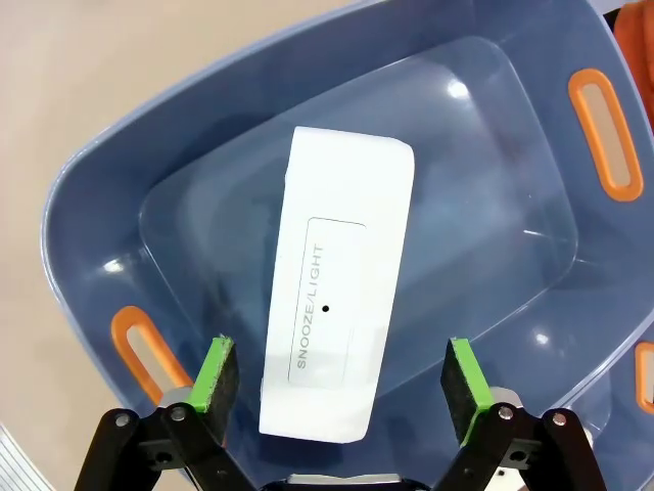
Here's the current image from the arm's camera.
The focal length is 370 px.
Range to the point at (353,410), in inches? 5.7 in
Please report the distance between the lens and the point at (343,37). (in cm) 13.3 cm
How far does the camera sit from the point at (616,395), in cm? 25.0 cm
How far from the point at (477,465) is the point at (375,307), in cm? 7.5 cm
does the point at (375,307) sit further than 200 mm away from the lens no
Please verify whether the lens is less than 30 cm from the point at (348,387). yes
